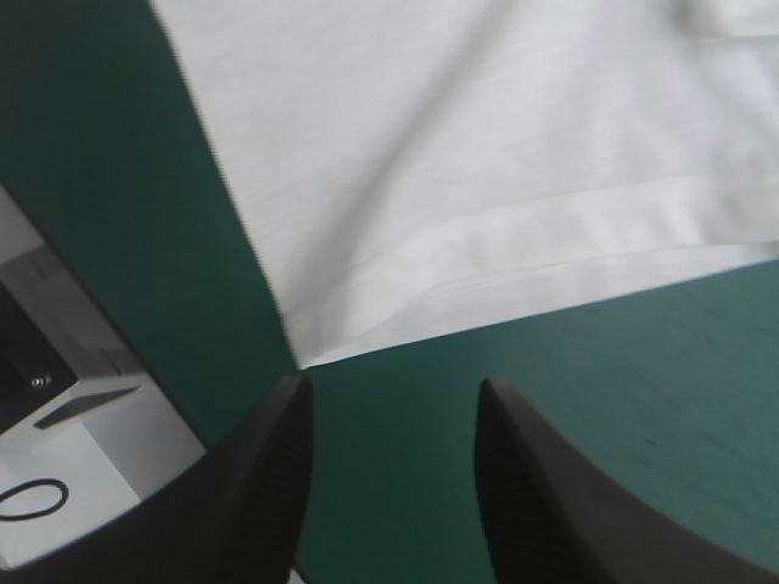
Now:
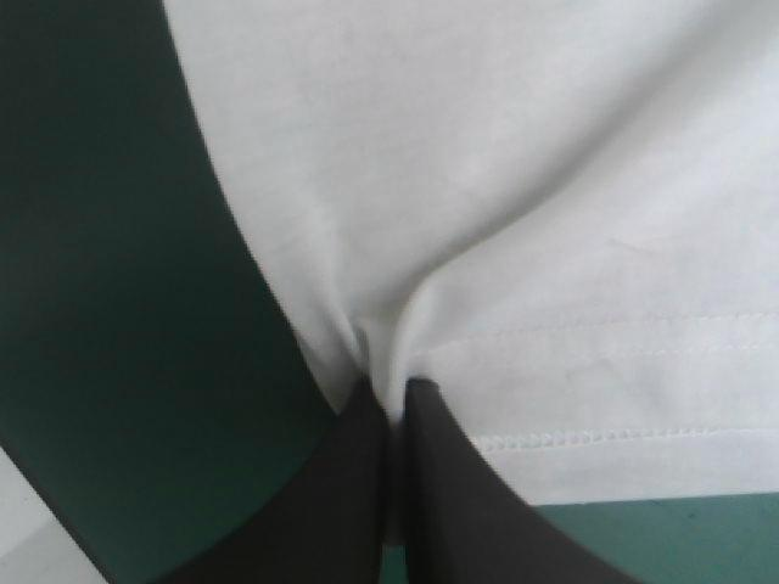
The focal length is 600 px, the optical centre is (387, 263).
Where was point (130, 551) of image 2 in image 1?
[194, 404]
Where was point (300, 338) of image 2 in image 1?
[264, 262]
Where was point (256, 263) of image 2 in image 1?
[239, 228]
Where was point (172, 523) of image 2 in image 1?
[214, 381]
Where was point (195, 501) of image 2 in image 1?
[224, 365]
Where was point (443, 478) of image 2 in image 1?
on the gripper
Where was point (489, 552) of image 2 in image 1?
on the gripper
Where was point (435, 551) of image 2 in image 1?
on the gripper
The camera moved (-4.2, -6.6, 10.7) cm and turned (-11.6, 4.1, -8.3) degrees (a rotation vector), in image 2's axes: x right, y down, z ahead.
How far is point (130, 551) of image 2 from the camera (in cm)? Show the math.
Match in image 1: (194, 404)
Lens distortion: small
With the camera's turn undone = (194, 404) rotated by (11.6, -4.1, 8.3) degrees = (140, 250)
Parallax in y = 250 − 551 = -301 px
Pixels from centre = 250 − 263 = -13 px
Depth = (focal length × move down − pixels from centre × move ahead) ÷ parallax = (600 × (-6.6) − (-13) × 10.7) ÷ (-301) = (-3960 − (-139.1)) ÷ (-301) = -3820.9 ÷ (-301) = 12.7 cm
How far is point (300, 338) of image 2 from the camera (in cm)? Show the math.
Match in image 1: (264, 262)
Lens distortion: small
With the camera's turn undone = (264, 262) rotated by (11.6, -4.1, 8.3) degrees = (225, 116)
Parallax in y = 116 − 338 = -222 px
Pixels from centre = 116 − 263 = -147 px
Depth = (focal length × move down − pixels from centre × move ahead) ÷ parallax = (600 × (-6.6) − (-147) × 10.7) ÷ (-222) = (-3960 − (-1572.9)) ÷ (-222) = -2387.1 ÷ (-222) = 10.8 cm
